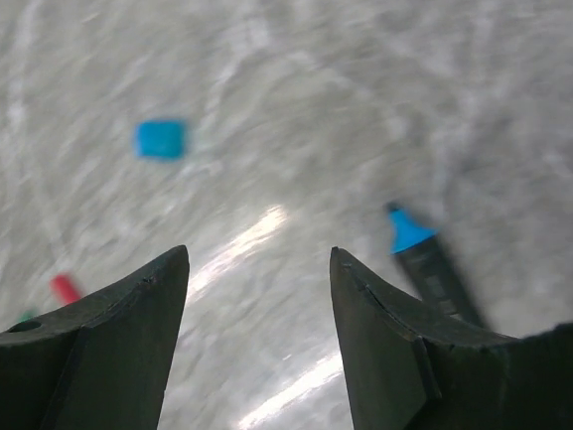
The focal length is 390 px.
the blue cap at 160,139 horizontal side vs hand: left
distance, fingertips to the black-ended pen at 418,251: 11.1 cm
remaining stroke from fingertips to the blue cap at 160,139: 12.5 cm
